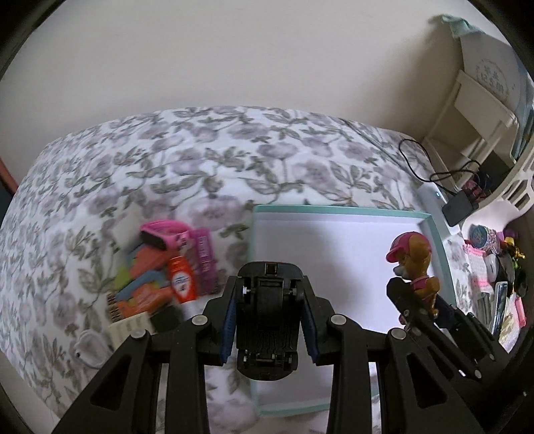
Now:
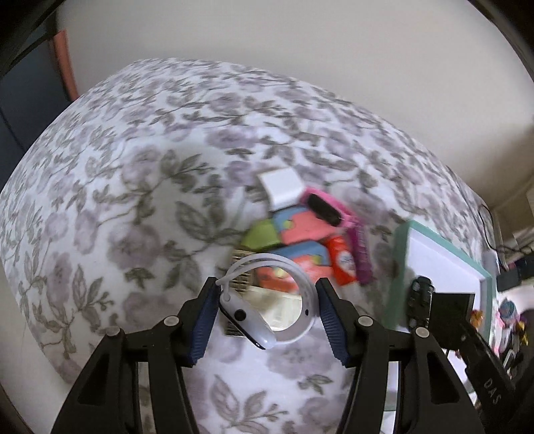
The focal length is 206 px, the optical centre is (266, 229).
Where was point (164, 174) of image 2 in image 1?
[68, 250]
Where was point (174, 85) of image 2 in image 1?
[69, 166]
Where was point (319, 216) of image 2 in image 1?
[153, 247]
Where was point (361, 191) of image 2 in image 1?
[209, 199]
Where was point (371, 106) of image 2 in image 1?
[236, 101]
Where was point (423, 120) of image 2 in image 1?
[294, 86]
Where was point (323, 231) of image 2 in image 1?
[156, 259]
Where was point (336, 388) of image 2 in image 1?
[224, 393]
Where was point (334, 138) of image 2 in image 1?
[184, 158]
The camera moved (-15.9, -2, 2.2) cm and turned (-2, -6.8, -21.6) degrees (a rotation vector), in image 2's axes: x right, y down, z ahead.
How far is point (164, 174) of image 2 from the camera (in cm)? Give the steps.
In image 1: (68, 250)
Lens distortion: too large to triangulate
Estimated depth ~ 23.2 cm
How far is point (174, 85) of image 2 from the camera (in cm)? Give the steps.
In image 1: (69, 166)
Lens distortion: too large to triangulate
Estimated depth ~ 33.2 cm
